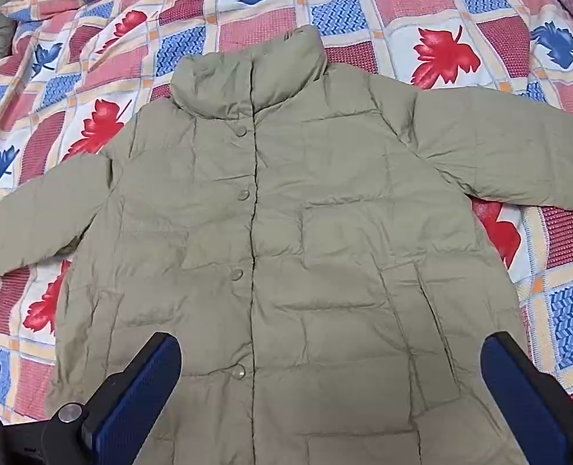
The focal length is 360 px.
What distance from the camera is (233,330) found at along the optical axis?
0.35 meters

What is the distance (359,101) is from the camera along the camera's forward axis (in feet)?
1.41

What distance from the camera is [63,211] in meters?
0.47

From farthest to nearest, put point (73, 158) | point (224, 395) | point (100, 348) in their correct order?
1. point (73, 158)
2. point (100, 348)
3. point (224, 395)

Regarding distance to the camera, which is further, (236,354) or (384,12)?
(384,12)

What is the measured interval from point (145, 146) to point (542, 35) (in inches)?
26.78

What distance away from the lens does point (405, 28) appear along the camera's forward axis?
48.5 centimetres

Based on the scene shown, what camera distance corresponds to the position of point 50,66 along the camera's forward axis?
2.095 ft

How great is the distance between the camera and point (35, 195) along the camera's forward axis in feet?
1.65

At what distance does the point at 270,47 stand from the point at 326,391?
0.47 m

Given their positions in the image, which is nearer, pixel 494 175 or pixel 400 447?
pixel 400 447

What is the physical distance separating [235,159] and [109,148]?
222mm

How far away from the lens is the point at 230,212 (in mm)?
423

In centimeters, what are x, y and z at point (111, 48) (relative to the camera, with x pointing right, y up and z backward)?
(-37.1, 37.3, -59.9)

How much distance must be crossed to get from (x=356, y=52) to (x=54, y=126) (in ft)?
1.91

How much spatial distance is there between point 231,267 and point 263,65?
11.06 inches

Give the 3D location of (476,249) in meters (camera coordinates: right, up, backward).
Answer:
(0.195, -0.018, -0.330)

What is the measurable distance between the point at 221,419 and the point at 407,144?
14.34 inches

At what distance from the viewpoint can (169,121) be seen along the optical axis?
491mm

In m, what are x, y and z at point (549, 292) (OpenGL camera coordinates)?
(0.288, -0.067, -0.311)

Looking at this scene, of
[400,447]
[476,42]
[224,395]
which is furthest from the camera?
[476,42]

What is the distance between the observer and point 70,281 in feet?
1.41
